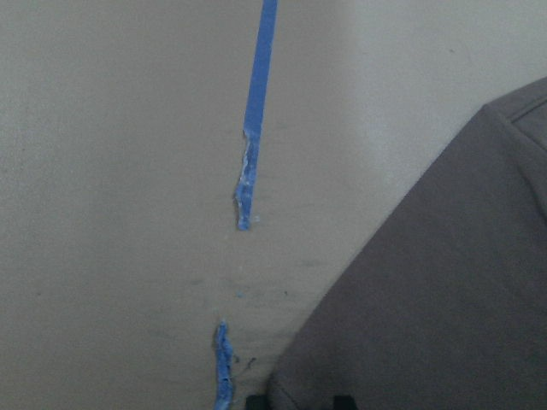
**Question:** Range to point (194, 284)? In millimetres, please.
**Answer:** 176 mm.

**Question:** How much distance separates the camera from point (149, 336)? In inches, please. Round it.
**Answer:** 7 in.

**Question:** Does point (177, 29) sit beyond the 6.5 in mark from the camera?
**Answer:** Yes.

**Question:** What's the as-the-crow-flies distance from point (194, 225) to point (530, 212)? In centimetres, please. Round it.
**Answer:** 17 cm.

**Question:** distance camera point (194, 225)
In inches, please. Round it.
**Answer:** 7 in.

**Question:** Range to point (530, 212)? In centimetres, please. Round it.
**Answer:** 20 cm.

